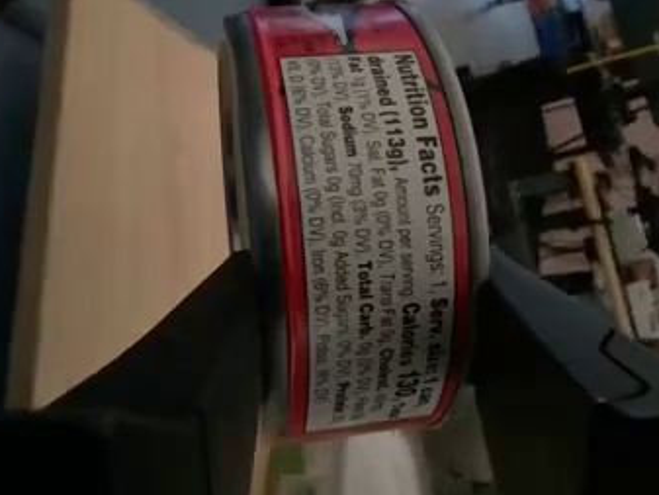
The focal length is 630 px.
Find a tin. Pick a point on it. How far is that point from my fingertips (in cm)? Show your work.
Where the fingertips would meet: at (351, 273), depth ≈ 10.9 cm
Tin: at (352, 165), depth ≈ 9.1 cm
Forward = object depth - fingertip depth = 9.1 - 10.9 = -1.8 cm
Right of the fingertips ≈ -0.1 cm
Down from the fingertips ≈ -1.9 cm
Distance = sqrt(forward^2 + right^2 + down^2) = sqrt((-1.8)^2 + (-0.1)^2 + (-1.9)^2) = 2.6 cm
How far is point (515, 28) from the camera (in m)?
4.21
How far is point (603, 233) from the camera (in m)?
2.79
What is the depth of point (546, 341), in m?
0.07
